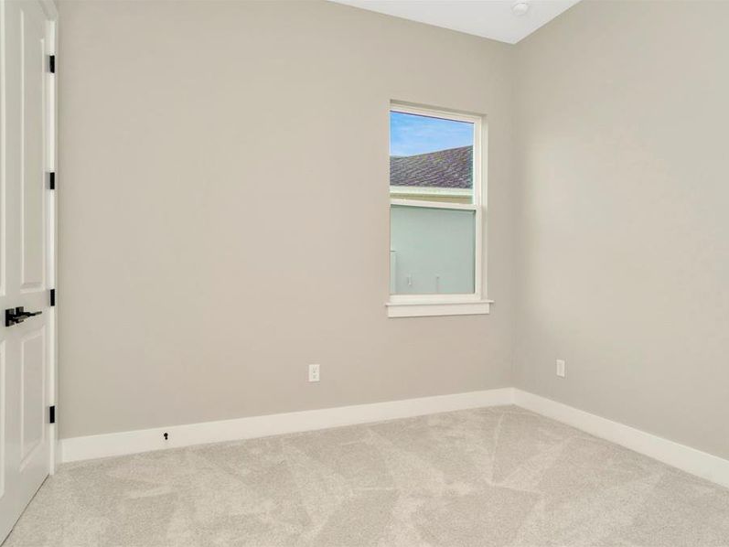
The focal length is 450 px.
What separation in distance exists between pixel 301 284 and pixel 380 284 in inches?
23.6

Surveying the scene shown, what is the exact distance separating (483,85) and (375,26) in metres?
0.99

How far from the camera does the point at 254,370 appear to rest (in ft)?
10.0

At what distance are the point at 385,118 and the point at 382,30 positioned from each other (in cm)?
65

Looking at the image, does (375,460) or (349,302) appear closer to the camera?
(375,460)

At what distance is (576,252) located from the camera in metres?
3.21

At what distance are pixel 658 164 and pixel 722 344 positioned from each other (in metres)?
1.08

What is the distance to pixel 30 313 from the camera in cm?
213

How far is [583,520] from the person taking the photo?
196 centimetres

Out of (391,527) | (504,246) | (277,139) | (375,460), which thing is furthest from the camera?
(504,246)

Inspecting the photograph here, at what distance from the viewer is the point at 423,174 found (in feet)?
11.8

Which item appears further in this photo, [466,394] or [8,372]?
[466,394]

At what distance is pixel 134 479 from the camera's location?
2.42 m

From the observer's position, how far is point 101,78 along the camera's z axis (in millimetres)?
2725

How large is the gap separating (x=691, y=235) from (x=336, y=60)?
252cm

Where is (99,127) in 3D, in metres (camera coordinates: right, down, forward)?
(-1.55, -0.86, 2.73)

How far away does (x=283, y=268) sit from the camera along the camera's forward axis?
3112 millimetres

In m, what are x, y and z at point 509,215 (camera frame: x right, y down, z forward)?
(1.23, -0.49, 3.79)

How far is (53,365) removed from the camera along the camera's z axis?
2571mm

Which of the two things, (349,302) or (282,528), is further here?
(349,302)

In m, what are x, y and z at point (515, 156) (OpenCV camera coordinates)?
(1.27, -0.98, 3.77)

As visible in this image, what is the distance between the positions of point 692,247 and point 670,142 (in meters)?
0.63

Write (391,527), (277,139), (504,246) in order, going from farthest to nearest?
(504,246)
(277,139)
(391,527)
